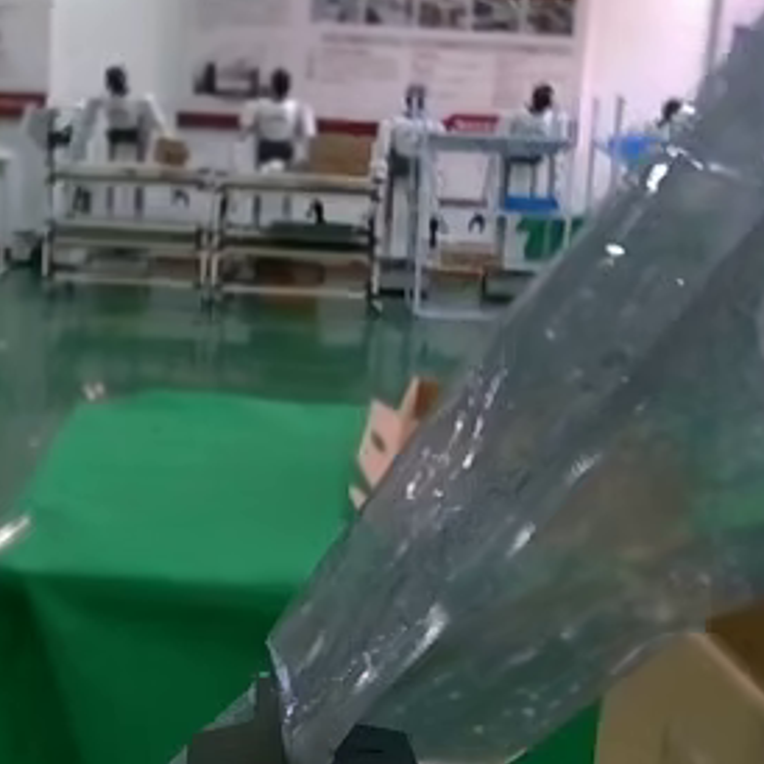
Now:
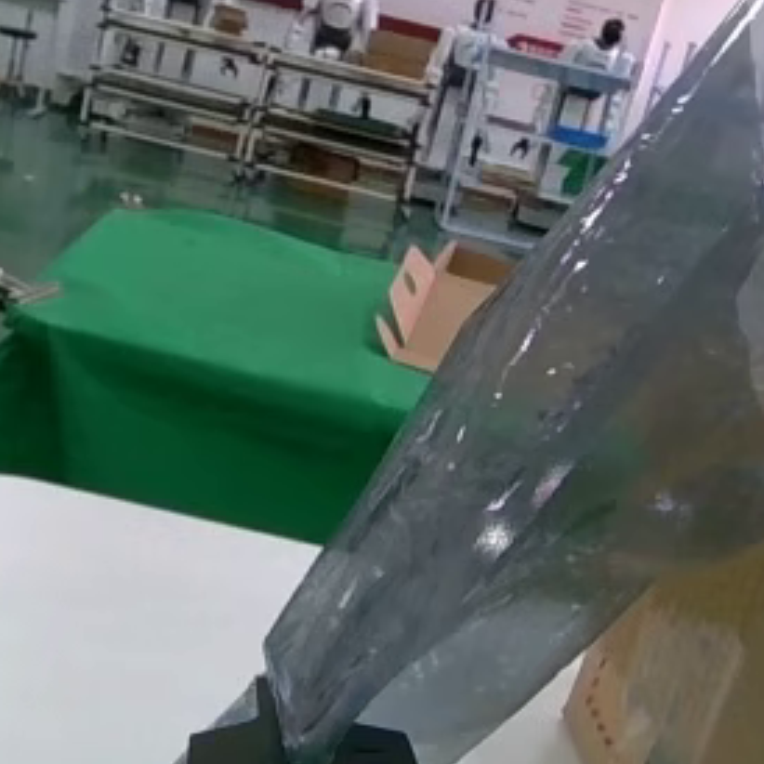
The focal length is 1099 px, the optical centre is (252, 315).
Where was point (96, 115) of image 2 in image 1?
[58, 266]
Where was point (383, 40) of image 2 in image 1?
[324, 144]
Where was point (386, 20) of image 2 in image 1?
[323, 124]
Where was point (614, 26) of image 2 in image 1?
[543, 91]
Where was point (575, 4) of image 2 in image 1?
[502, 76]
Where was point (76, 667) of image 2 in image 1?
out of view
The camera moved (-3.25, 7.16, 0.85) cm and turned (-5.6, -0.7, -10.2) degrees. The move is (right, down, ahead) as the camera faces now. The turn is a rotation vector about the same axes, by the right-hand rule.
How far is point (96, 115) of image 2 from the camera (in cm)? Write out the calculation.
Match in image 1: (58, 266)
Lens distortion: small
Corrected for the turn = (58, 266) rotated by (5.6, 0.7, 10.2) degrees = (91, 125)
Parallax in y = 125 − 115 = 10 px
Pixels from centre = 125 − 315 = -190 px
Depth = (focal length × move down − pixels from centre × move ahead) ÷ parallax = (1099 × 7.16 − (-190) × 0.85) ÷ 10 = (7868.84 − (-161.5)) ÷ 10 = 8030.34 ÷ 10 = 803.0 cm
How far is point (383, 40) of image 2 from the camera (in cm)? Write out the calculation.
Match in image 1: (324, 144)
Lens distortion: small
Corrected for the turn = (324, 144) rotated by (5.6, 0.7, 10.2) degrees = (378, 49)
Parallax in y = 49 − 40 = 9 px, too small to triangulate
Depth by eye ≈ 743.3 cm
